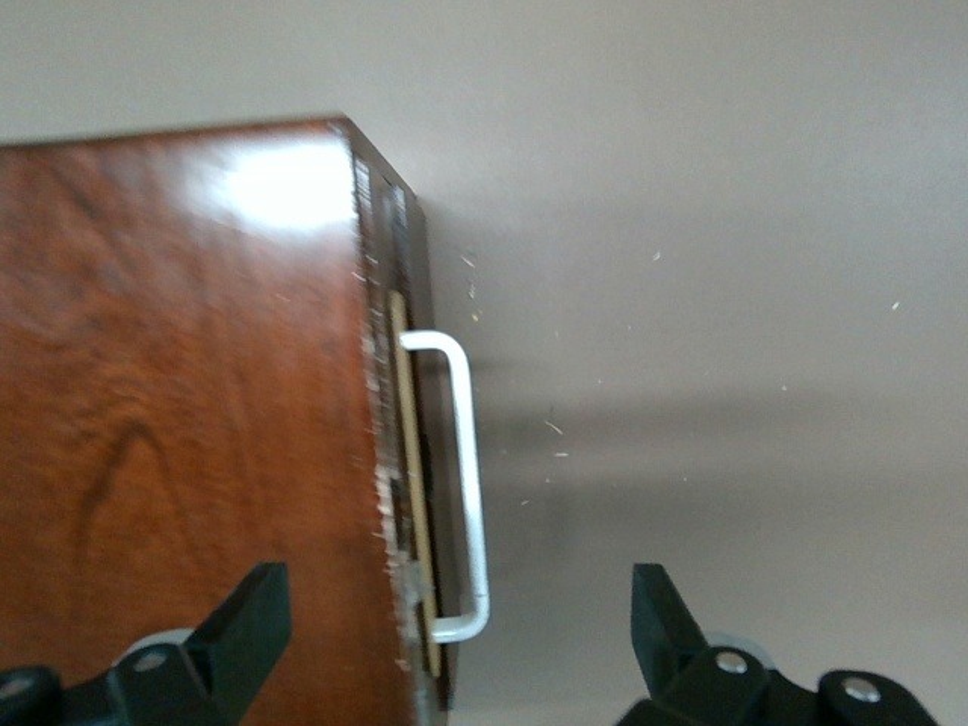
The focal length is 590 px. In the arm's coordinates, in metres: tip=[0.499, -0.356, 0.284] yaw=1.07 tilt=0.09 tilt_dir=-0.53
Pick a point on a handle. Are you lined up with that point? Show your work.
Handle: pixel (465, 626)
Going straight down, the gripper lands at: (469, 446)
Offset right in the image ≈ -0.004 m
Offset up in the image ≈ -0.096 m
Image right, in the arm's axes = (cos(yaw), sin(yaw)) = (cos(1.07), sin(1.07)) = (0.480, 0.877)
Image up, in the arm's axes = (-sin(yaw), cos(yaw)) = (-0.877, 0.480)
Move = offset right × image right + offset up × image up = -0.004 × (0.480, 0.877) + (-0.096) × (-0.877, 0.480) = (0.082, -0.050) m
New position = tip + move = (0.499, -0.356) + (0.082, -0.050) = (0.581, -0.406) m
Distance to move = √(0.082² + (-0.050)²) = 0.096 m
Lined up (within 0.02 m)? 0.096 ≥ 0.02, so no
